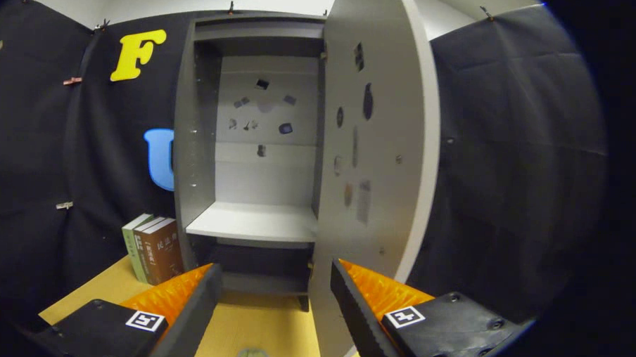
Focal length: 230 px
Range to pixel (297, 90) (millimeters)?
739
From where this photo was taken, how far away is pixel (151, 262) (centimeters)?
52.2
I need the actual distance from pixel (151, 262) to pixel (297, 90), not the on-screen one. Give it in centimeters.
81.1
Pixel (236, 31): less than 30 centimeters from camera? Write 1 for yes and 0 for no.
0
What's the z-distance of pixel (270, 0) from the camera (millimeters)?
771
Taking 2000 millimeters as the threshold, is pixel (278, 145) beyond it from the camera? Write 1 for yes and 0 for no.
0
